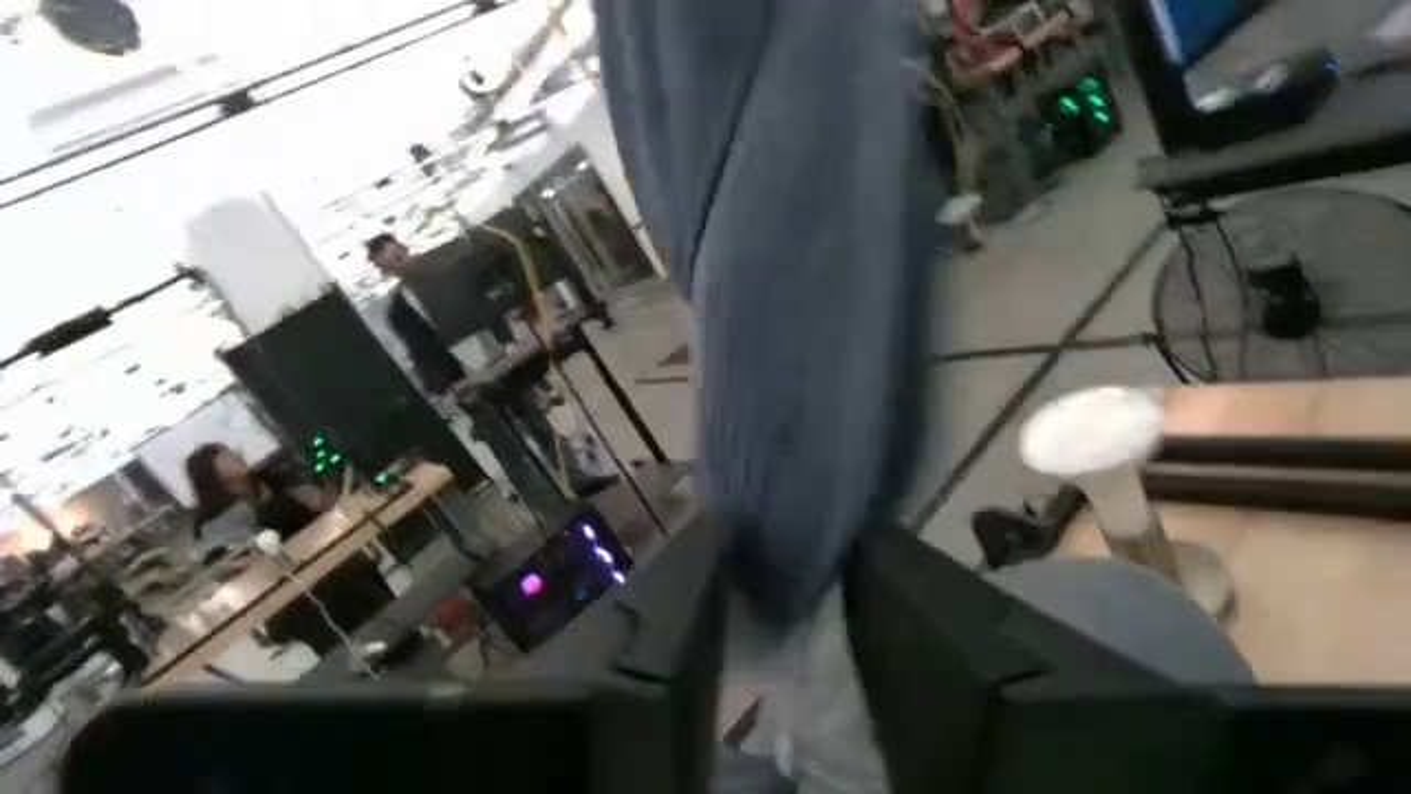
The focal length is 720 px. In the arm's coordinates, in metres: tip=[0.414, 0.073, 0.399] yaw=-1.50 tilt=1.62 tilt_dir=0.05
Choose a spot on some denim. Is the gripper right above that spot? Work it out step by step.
Denim: pixel (770, 519)
Spot straight below the gripper: (777, 529)
Offset right in the image: about 0.001 m
Offset up in the image: about -0.008 m
Image right, in the arm's axes = (cos(yaw), sin(yaw)) = (cos(-1.50), sin(-1.50)) = (0.071, -0.997)
Image up, in the arm's axes = (-sin(yaw), cos(yaw)) = (0.997, 0.071)
Move = offset right * image right + offset up * image up = 0.001 * (0.071, -0.997) + (-0.008) * (0.997, 0.071) = (-0.008, -0.002) m
Goal = tip + move = (0.414, 0.073) + (-0.008, -0.002) = (0.406, 0.071) m
Distance to move = sqrt((-0.008)^2 + (-0.002)^2) = 0.008 m
Lined up (within 0.02 m)? 0.008 < 0.02, so yes
